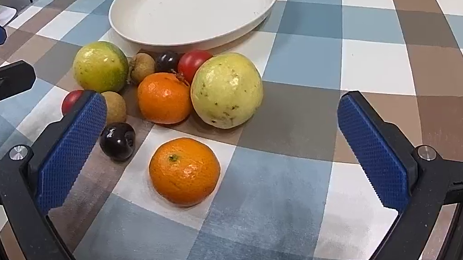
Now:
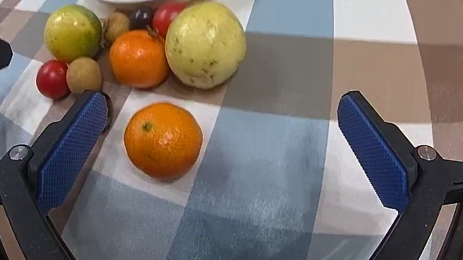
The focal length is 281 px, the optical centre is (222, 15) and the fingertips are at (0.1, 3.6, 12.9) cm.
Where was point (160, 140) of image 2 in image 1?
[185, 170]
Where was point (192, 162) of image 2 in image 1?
[210, 192]
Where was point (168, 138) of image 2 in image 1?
[193, 168]
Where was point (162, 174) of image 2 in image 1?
[183, 201]
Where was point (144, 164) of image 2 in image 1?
[168, 191]
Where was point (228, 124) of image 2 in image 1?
[243, 160]
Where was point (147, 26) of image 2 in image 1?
[172, 69]
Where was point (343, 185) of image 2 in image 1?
[342, 218]
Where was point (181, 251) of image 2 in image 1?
out of view
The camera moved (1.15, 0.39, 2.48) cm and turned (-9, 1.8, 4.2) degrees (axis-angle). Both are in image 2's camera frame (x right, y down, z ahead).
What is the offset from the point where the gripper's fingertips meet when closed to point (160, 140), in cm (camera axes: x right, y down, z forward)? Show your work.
In image 1: (185, 170)
Lens distortion: too large to triangulate
Estimated depth ≈ 13.1 cm
Right of the camera ≈ -3.2 cm
Down from the camera ≈ 6.4 cm
Offset = (right, down, depth) - fingertips = (-3.2, 6.4, 13.1) - (0.1, 3.6, 12.9) = (-3.3, 2.8, 0.2) cm
If I closed now, would that point be between the fingertips? no
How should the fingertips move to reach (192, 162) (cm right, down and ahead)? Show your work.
In image 1: (210, 192)
Lens distortion: too large to triangulate
Estimated depth ≈ 14.1 cm
Right of the camera ≈ -1.7 cm
Down from the camera ≈ 8.2 cm
Offset = (right, down, depth) - fingertips = (-1.7, 8.2, 14.1) - (0.1, 3.6, 12.9) = (-1.8, 4.6, 1.2) cm
If I closed now, would that point be between the fingertips? no
